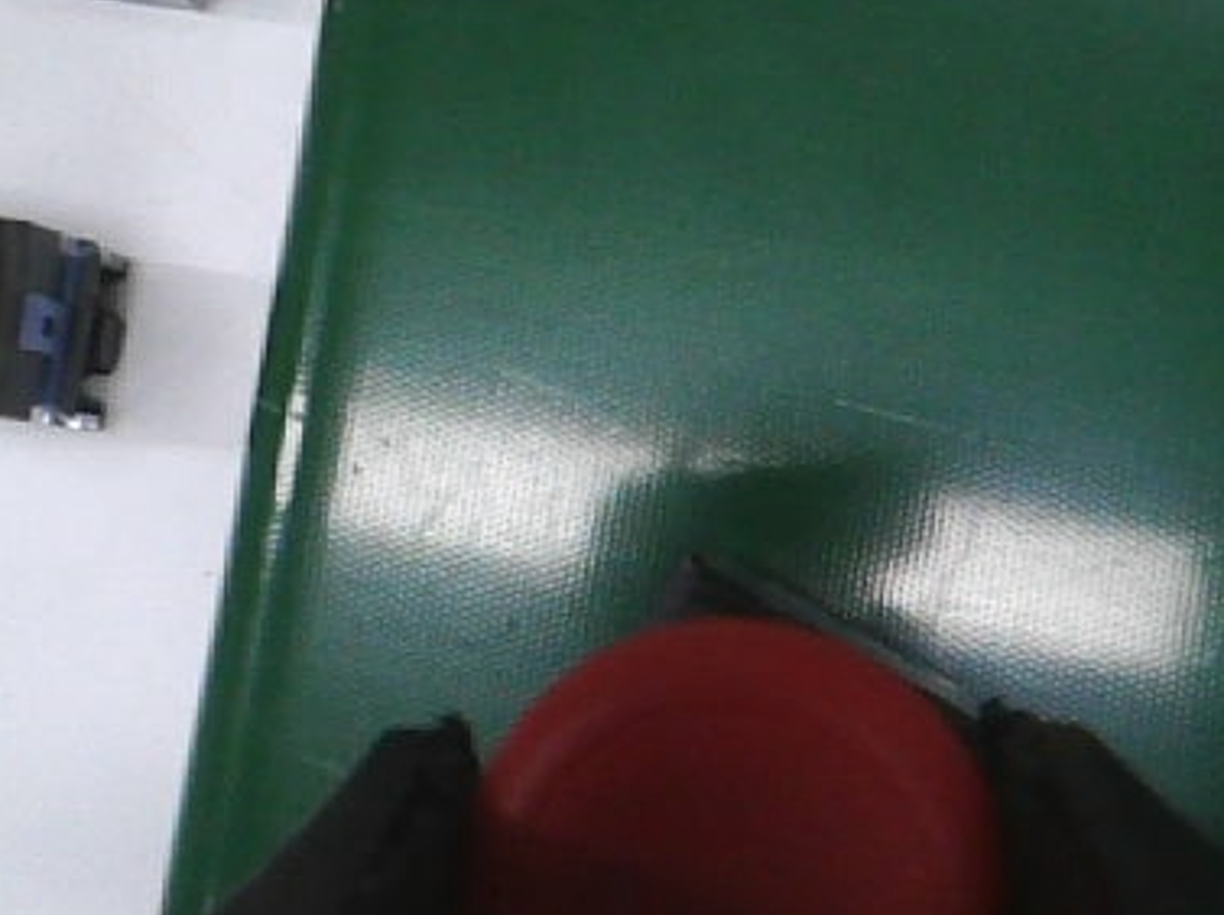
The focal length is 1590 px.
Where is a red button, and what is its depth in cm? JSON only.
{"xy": [741, 884], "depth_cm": 11.1}
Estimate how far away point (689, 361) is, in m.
0.189
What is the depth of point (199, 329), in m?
0.261
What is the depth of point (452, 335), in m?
0.191
